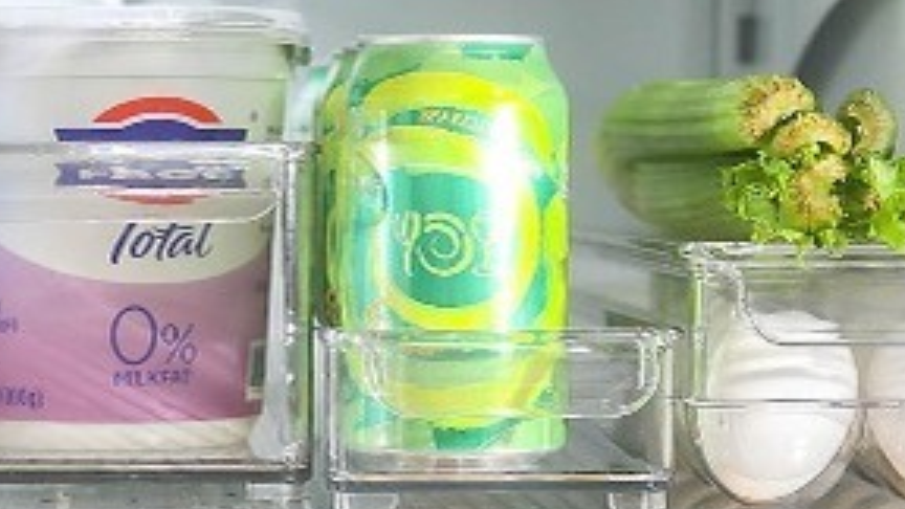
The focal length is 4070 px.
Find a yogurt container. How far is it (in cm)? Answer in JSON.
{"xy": [92, 256], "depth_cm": 121.9}
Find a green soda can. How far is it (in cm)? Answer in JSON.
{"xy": [450, 243], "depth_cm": 121.9}
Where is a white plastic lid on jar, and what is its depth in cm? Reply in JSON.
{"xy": [102, 42], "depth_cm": 123.7}
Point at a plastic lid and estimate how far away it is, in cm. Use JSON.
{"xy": [114, 23], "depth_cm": 123.5}
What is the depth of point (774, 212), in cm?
122.1
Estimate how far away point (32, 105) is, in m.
1.240
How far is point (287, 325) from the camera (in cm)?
125.5
